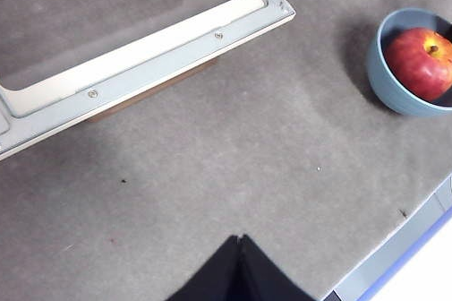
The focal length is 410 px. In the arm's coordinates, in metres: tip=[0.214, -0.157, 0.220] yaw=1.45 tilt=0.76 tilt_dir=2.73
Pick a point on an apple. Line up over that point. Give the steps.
Apple: at (422, 58)
Going straight down, the gripper lands at: (170, 292)
Offset right in the picture ~ 0.228 m
Offset up in the picture ~ 0.218 m
Picture right, in the arm's axes = (cos(yaw), sin(yaw)) = (cos(1.45), sin(1.45)) = (0.121, 0.993)
Picture up, in the arm's axes = (-sin(yaw), cos(yaw)) = (-0.993, 0.121)
Move = offset right * picture right + offset up * picture up = 0.228 * (0.121, 0.993) + 0.218 * (-0.993, 0.121) = (-0.189, 0.253) m
New position = tip + move = (0.214, -0.157) + (-0.189, 0.253) = (0.025, 0.096) m
Length of the move = sqrt((-0.189)**2 + 0.253**2) = 0.316 m
Lined up before moving (within 0.02 m)? 0.316 >= 0.02, so no
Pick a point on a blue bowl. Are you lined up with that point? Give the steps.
Blue bowl: at (389, 90)
Going straight down, the gripper lands at: (170, 292)
Offset right in the picture ~ 0.200 m
Offset up in the picture ~ 0.191 m
Picture right, in the arm's axes = (cos(yaw), sin(yaw)) = (cos(1.45), sin(1.45)) = (0.121, 0.993)
Picture up, in the arm's axes = (-sin(yaw), cos(yaw)) = (-0.993, 0.121)
Move = offset right * picture right + offset up * picture up = 0.200 * (0.121, 0.993) + 0.191 * (-0.993, 0.121) = (-0.165, 0.222) m
New position = tip + move = (0.214, -0.157) + (-0.165, 0.222) = (0.049, 0.065) m
Length of the move = sqrt((-0.165)**2 + 0.222**2) = 0.277 m
Lined up (within 0.02 m)? 0.277 >= 0.02, so no
